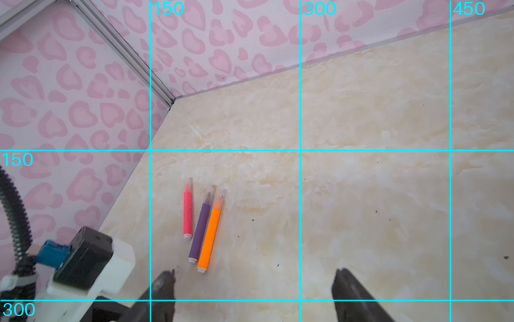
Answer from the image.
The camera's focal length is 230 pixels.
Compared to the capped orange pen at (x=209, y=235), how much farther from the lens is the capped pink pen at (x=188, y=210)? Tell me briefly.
Around 2.3 inches, I think.
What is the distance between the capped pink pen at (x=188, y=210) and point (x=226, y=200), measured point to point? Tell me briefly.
The distance is about 3.2 inches.
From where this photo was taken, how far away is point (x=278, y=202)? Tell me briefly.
Estimated at 14.9 inches.
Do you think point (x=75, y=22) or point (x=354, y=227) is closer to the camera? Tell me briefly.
Closer: point (x=354, y=227)
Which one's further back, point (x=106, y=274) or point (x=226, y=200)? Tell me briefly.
Point (x=226, y=200) sits farther back.
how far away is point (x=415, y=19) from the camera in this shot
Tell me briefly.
It's 17.4 inches away.
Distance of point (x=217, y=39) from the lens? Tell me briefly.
23.7 inches, roughly.
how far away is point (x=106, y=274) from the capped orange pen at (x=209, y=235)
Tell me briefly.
It's about 8.8 inches.
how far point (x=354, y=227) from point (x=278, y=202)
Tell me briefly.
roughly 4.7 inches
